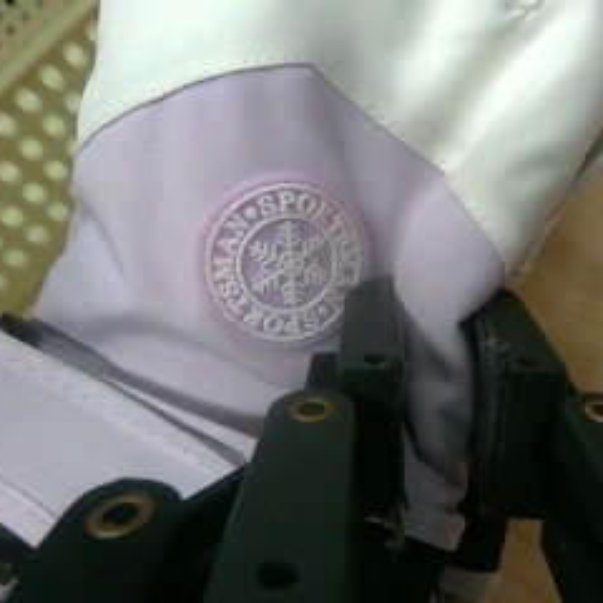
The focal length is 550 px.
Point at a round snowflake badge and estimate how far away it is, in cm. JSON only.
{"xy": [285, 262], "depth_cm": 8.7}
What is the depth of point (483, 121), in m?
0.08
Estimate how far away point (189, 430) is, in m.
0.08
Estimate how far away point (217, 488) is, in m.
0.07
